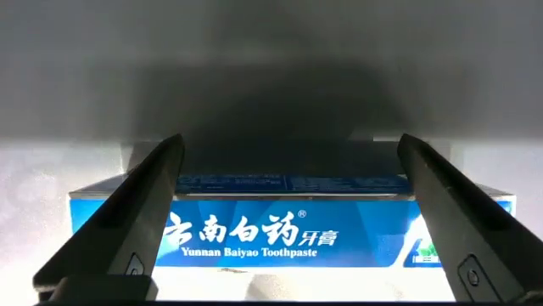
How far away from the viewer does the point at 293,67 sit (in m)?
0.152

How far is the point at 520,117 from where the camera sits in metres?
0.156

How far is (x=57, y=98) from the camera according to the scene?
158mm

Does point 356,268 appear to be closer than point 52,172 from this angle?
Yes

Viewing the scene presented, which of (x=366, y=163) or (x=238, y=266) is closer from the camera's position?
(x=238, y=266)

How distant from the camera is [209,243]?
111 millimetres

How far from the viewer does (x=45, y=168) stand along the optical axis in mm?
164

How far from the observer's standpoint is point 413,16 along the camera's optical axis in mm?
150

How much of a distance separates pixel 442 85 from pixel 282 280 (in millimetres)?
143

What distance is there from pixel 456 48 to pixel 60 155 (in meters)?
0.231

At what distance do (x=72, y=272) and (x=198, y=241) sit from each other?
4.9 cm

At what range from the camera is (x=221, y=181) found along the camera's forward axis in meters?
0.133

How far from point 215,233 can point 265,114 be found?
0.239ft

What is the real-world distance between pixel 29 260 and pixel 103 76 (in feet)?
0.404

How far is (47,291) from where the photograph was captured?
0.206ft

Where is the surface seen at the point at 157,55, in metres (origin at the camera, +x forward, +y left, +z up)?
(0.153, 0.063, 0.056)

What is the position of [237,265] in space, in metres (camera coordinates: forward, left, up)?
(0.113, 0.014, -0.043)

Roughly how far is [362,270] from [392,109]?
0.088m

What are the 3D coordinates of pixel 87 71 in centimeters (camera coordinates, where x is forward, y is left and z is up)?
(15.6, 10.3, 4.8)

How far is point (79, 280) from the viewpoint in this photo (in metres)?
0.061

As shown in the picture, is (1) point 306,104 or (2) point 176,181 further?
(1) point 306,104
